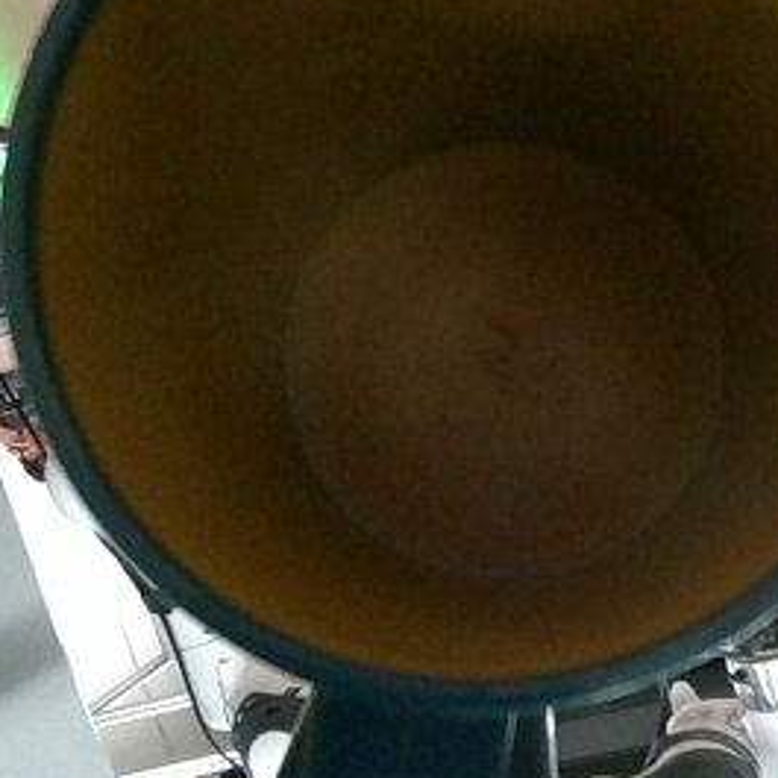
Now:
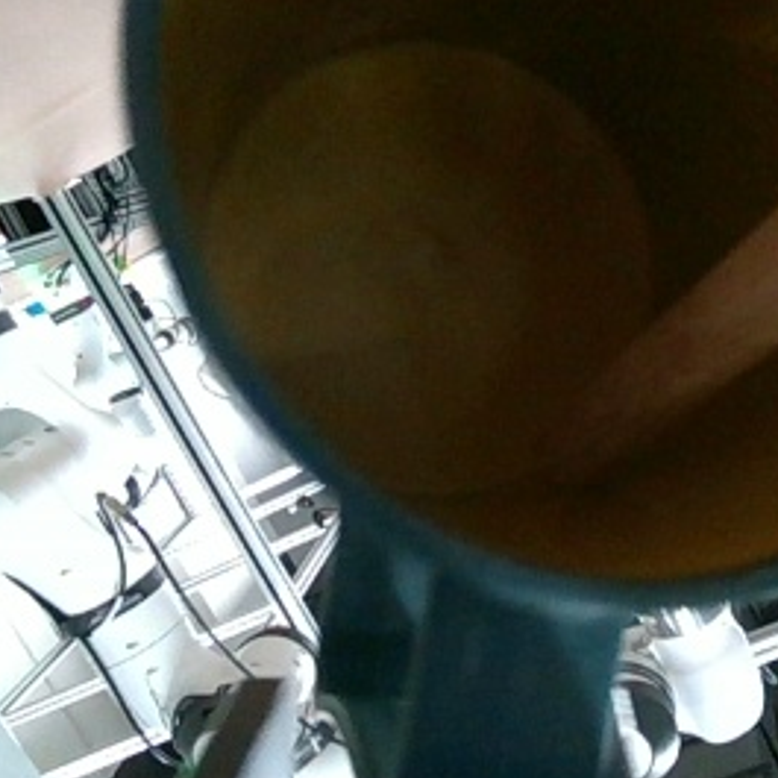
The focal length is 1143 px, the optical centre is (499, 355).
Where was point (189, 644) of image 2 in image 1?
hidden
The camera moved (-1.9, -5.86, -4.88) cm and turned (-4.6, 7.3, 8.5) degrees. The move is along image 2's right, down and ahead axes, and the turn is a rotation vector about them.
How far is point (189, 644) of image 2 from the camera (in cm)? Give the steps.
In image 1: hidden, so can't triangulate
Estimated depth ~ 117.3 cm
